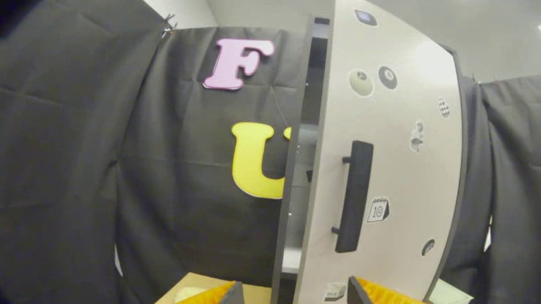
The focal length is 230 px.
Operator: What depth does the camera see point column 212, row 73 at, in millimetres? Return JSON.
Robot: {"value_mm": 1002}
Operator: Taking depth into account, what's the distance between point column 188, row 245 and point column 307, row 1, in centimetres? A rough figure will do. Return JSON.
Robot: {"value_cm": 255}
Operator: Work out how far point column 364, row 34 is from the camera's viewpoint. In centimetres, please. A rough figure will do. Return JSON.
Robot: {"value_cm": 35}
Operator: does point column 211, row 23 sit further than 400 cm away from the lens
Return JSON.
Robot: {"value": false}
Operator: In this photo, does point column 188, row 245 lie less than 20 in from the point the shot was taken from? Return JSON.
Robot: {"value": false}
